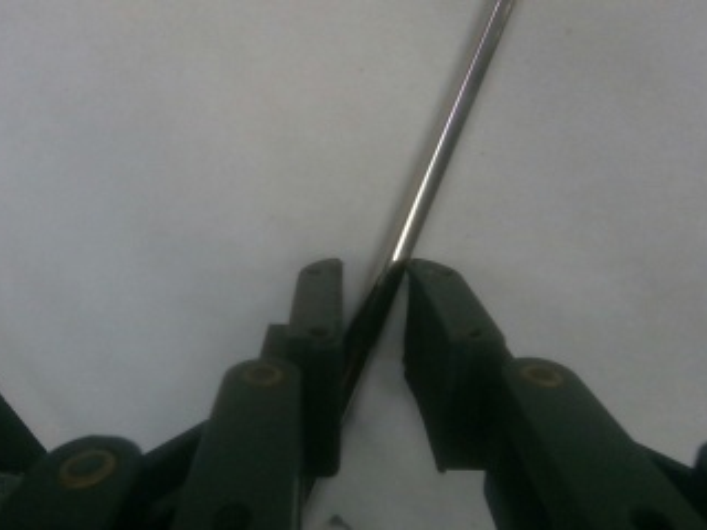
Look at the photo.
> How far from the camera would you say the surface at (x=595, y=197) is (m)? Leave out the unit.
0.11
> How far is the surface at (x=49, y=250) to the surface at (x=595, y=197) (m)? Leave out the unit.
0.13
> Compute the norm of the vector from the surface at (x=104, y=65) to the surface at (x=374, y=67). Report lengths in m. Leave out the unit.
0.06
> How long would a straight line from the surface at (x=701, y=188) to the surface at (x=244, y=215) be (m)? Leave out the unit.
0.10
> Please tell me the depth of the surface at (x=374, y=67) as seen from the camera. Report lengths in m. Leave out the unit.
0.11
